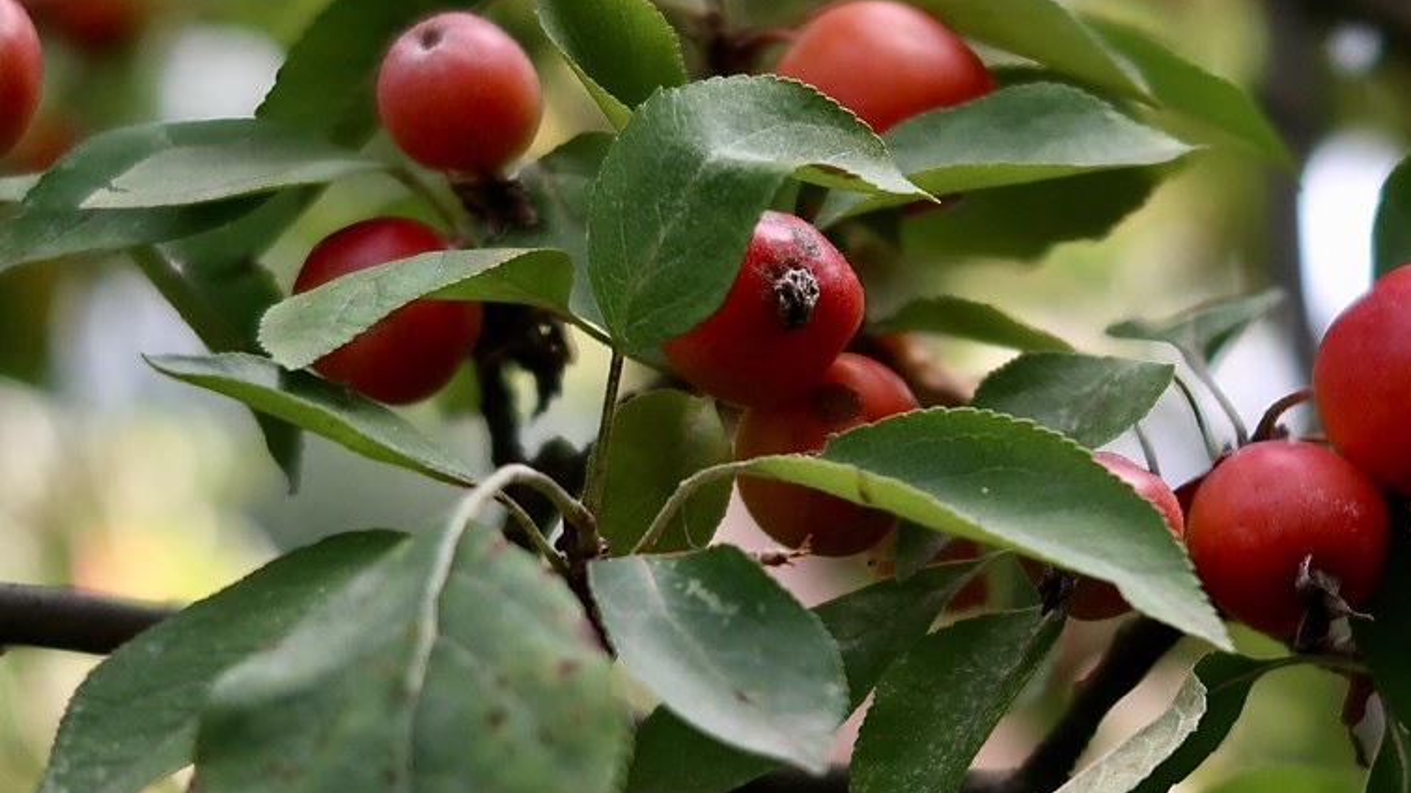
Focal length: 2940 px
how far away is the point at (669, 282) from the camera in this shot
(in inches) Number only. 11.2
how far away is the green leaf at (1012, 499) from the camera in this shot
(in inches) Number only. 10.8
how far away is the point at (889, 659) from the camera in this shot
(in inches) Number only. 12.2
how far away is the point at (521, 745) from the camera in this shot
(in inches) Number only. 9.6
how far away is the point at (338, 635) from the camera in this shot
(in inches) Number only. 9.9
